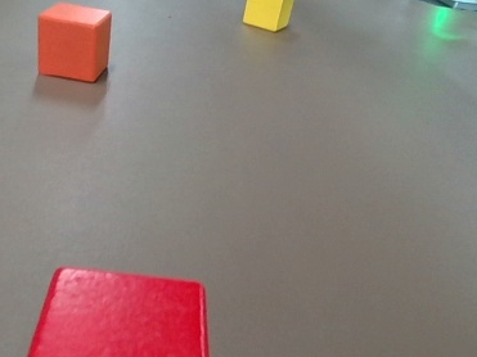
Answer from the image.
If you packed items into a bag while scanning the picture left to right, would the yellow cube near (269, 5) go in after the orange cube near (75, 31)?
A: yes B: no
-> A
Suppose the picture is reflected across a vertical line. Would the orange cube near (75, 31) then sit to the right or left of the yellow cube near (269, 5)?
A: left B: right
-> B
